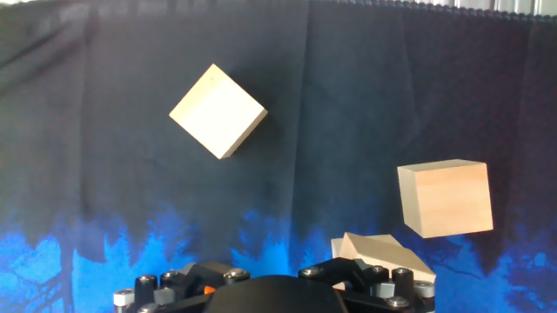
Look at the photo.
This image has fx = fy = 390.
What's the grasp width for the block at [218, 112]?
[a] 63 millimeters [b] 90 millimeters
[a] 63 millimeters

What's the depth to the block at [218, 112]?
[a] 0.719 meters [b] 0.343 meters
[b] 0.343 meters

